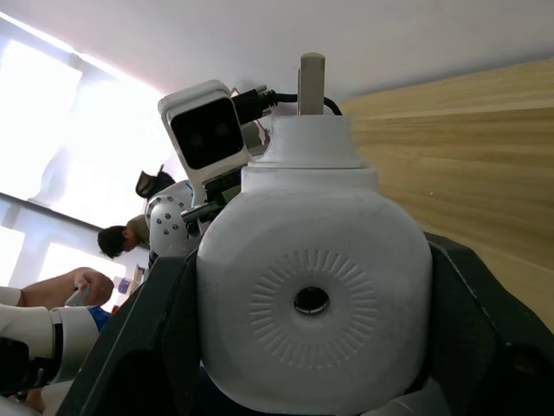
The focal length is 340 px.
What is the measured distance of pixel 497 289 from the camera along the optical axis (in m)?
0.06

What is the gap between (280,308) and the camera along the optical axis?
77 millimetres

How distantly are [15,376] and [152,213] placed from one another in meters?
0.17

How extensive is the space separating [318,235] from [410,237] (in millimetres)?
22

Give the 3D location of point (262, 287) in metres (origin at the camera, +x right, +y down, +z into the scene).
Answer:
(-0.003, 0.018, 0.076)

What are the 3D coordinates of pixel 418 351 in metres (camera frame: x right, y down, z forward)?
(0.033, 0.034, 0.078)

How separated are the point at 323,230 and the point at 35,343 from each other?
0.32m

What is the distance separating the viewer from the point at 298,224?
75 mm

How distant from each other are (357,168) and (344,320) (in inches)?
1.41

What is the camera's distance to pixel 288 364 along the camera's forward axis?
0.08 m

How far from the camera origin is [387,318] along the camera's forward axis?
76mm

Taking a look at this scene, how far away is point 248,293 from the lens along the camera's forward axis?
7.6cm

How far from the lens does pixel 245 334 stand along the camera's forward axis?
0.08 meters

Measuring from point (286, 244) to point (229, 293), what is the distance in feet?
0.06

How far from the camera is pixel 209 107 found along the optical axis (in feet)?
0.66

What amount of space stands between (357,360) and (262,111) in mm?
184

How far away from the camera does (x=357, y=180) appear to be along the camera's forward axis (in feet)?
0.26

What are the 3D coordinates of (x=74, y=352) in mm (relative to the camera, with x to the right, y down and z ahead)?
(-180, 130, 295)
